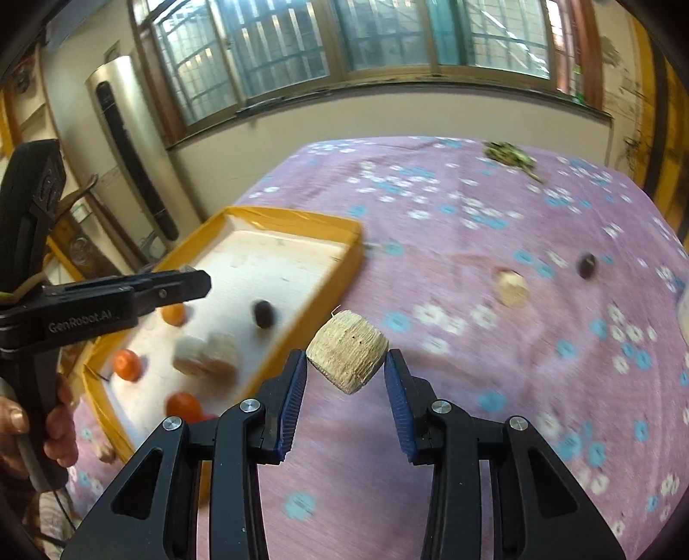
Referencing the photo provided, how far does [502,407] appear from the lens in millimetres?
149

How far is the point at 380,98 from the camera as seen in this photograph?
0.968 meters

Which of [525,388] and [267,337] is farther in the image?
[267,337]

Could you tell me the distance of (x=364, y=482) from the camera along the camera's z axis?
0.454 feet

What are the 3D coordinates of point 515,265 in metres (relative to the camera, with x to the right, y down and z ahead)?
(0.176, -0.022, 0.228)

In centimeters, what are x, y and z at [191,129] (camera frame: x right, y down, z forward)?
(-110.5, -115.8, 144.9)

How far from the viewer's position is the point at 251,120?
3.992 ft

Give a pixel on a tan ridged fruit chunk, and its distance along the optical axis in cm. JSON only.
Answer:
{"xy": [348, 351], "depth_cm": 11.2}

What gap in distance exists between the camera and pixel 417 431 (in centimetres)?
6.6

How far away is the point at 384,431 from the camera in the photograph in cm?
16.1

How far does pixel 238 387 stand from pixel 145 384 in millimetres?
126

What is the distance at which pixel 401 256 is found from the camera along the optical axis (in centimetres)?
27.4

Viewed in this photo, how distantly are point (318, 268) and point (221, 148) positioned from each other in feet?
5.239

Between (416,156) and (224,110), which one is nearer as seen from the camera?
(416,156)

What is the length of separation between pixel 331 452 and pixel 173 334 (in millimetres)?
220

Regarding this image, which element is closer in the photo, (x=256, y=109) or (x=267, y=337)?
(x=267, y=337)

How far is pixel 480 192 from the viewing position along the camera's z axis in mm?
337

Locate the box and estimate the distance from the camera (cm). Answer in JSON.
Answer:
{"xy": [340, 266], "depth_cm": 23.5}

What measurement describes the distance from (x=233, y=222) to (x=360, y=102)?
1.024m
